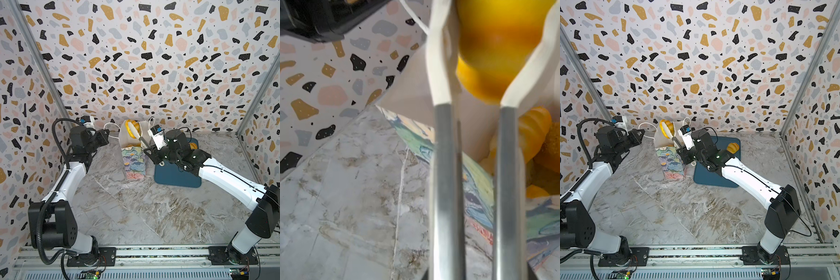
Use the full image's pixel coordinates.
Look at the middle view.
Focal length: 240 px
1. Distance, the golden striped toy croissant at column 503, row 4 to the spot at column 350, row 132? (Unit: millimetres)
~529 millimetres.
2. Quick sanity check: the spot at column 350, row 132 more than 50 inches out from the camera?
No.
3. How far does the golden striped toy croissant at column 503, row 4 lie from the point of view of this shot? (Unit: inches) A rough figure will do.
~4 inches.
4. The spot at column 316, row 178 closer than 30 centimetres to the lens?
No.
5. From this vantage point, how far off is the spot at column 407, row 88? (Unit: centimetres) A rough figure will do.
~19 centimetres.
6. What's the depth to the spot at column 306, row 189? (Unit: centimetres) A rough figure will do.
~55 centimetres.
